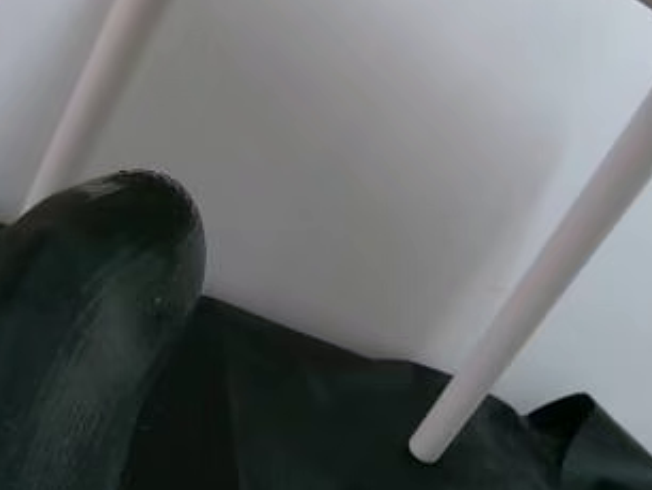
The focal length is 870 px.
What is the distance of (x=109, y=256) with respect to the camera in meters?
0.07

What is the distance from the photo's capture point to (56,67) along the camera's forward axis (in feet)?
1.79

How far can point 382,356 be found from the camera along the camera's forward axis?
71.5cm

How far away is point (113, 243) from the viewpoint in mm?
76

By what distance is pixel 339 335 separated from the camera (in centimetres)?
69.3

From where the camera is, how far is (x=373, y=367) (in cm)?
72.6

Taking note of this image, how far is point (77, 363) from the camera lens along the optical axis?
0.223ft

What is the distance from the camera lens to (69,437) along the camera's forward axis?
6.9 cm

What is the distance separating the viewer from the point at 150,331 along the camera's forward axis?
0.09 meters

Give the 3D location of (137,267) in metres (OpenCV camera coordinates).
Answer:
(-0.016, 0.002, 0.078)

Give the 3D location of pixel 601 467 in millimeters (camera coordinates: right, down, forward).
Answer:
(244, 196, 772)
